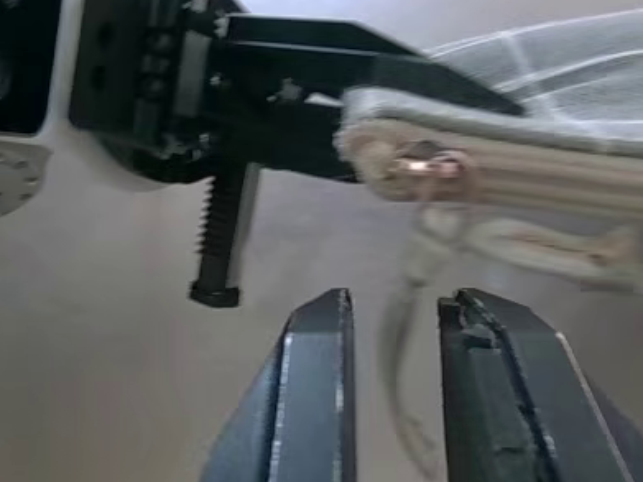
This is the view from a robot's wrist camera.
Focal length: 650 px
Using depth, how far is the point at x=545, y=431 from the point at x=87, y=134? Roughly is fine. 13 centimeters
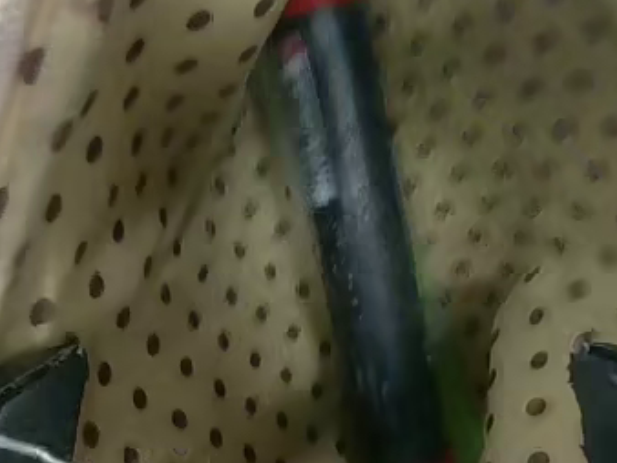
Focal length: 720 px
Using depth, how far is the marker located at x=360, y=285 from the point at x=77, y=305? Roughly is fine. 7 centimeters
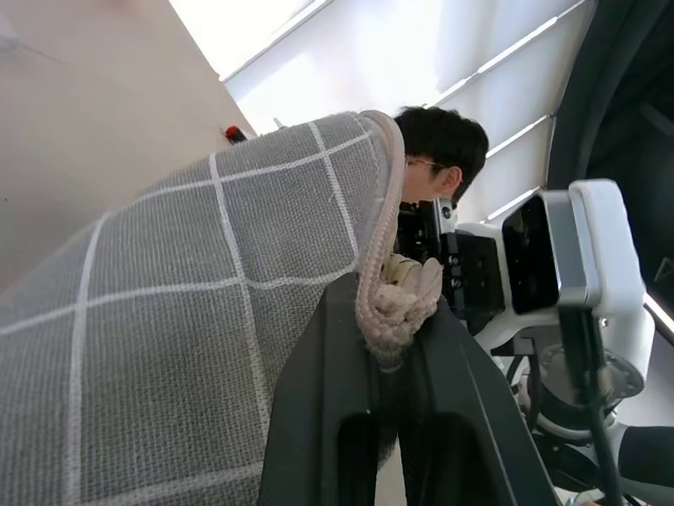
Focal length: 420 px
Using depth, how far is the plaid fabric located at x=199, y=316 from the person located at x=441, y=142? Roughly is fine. 82 centimeters
